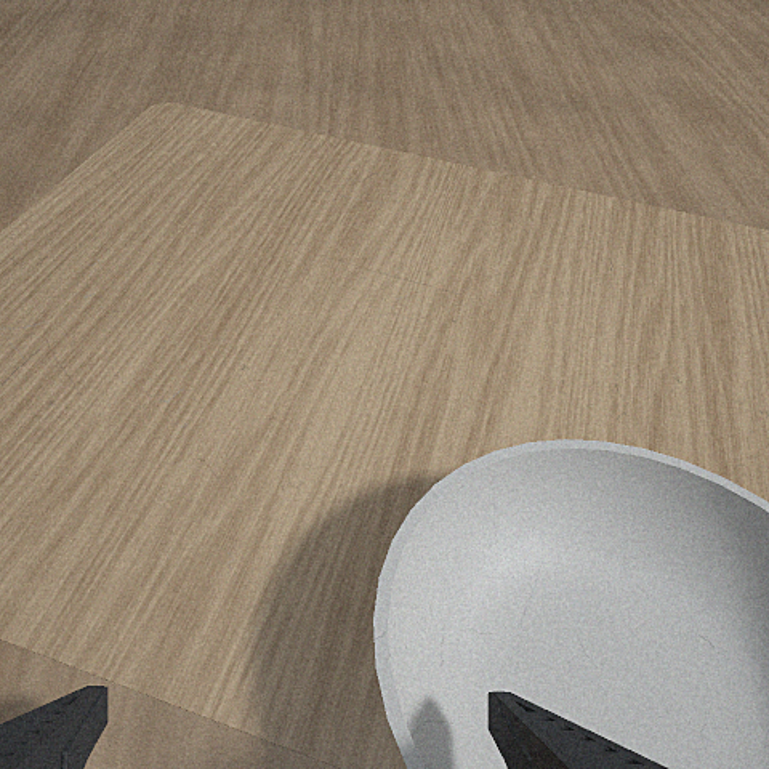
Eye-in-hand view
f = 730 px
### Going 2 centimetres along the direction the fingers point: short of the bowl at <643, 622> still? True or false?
True

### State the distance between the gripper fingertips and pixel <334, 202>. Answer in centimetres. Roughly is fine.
Around 22 centimetres

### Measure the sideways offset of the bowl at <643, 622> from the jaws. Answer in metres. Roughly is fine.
0.08 metres right

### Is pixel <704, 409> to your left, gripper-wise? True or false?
False

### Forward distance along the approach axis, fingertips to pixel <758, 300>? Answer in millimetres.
Around 140 millimetres

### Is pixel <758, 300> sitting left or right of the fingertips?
Right

